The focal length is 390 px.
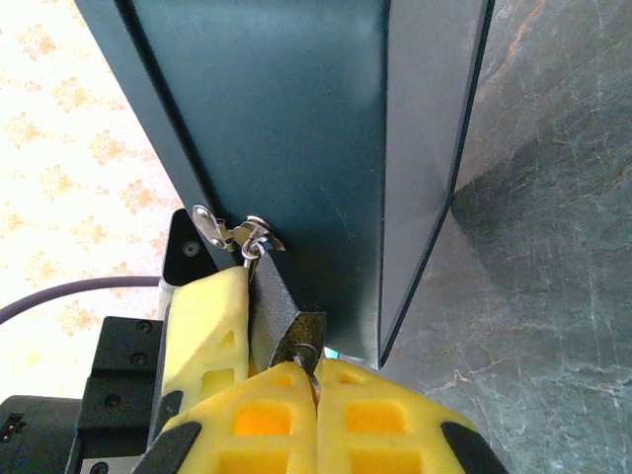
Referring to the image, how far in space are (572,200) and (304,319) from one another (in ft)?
0.430

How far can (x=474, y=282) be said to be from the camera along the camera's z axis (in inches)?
8.21

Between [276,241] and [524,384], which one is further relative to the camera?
[524,384]

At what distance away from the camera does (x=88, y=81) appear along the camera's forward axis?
2.041ft

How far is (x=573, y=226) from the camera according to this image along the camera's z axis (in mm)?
155

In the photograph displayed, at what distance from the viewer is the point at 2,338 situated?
23.61 inches

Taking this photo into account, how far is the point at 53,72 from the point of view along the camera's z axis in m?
0.609

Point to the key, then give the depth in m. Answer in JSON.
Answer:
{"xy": [310, 359], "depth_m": 0.091}

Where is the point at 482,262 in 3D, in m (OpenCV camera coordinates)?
(0.087, 0.015, 0.205)

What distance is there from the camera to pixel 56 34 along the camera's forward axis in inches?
24.00

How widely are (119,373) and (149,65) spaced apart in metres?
0.122

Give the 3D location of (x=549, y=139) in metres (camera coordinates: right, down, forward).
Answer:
(0.105, -0.043, 0.174)

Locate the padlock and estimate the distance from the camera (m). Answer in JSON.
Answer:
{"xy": [284, 308], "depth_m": 0.095}

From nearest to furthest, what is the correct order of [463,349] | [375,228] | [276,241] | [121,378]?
[375,228] < [276,241] < [121,378] < [463,349]

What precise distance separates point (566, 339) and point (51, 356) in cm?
72.2

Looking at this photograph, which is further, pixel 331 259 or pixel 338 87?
pixel 331 259

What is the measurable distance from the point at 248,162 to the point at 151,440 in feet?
0.285

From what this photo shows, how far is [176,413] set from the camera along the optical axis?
106 mm

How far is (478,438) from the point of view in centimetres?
6.0
